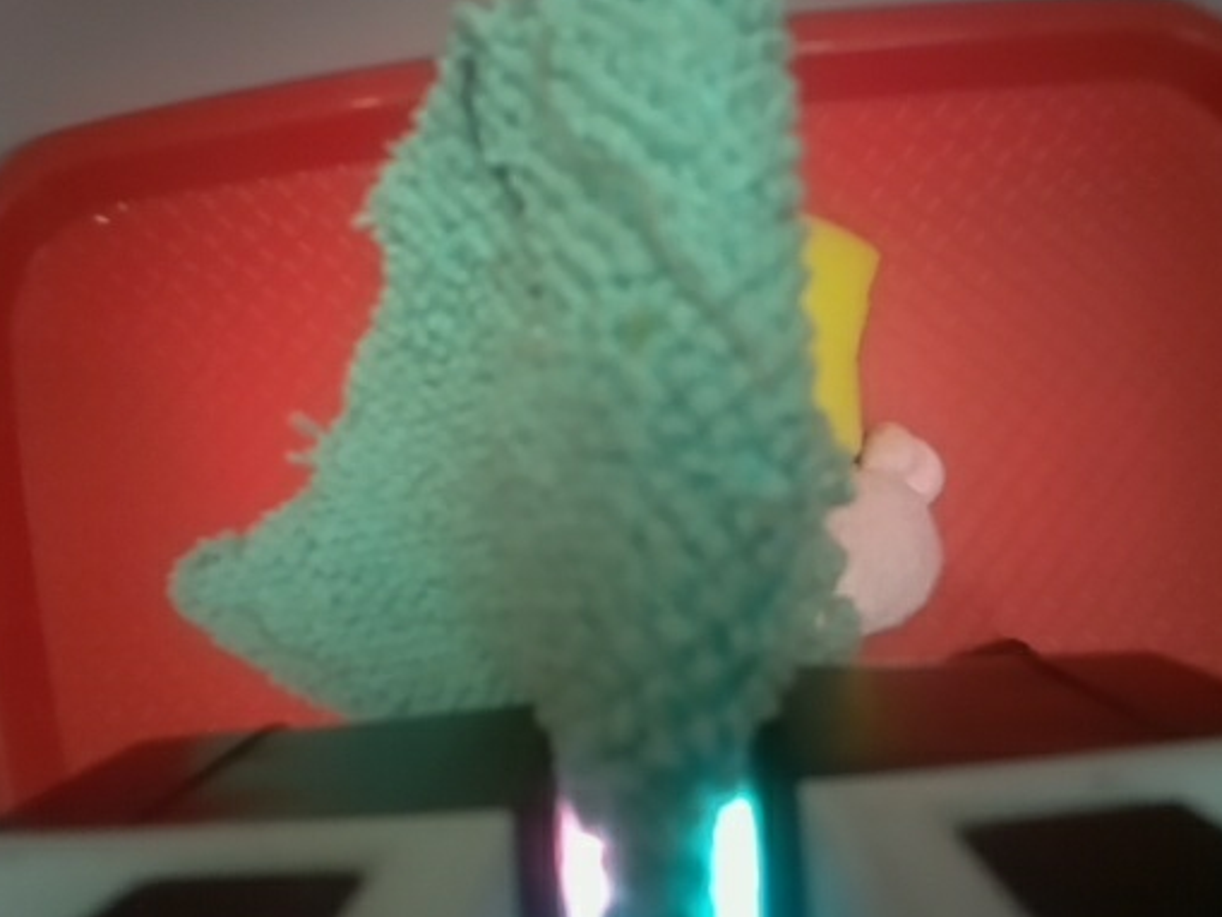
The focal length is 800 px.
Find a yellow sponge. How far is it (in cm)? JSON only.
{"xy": [843, 265], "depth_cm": 18.9}
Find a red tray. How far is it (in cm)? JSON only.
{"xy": [1093, 195], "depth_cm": 22.3}
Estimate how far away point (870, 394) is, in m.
0.221
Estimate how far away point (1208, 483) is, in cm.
22.4
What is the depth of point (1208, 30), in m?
0.210
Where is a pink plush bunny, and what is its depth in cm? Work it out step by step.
Pixel: (891, 541)
Edges: (881, 630), (886, 426)
Size in the image = √((886 − 881)² + (630 − 426)²) = 204 px
True size ≈ 5.1 cm
Distance = focal length × true size ÷ size in the image = 800 × 5.1 ÷ 204 = 20.0 cm
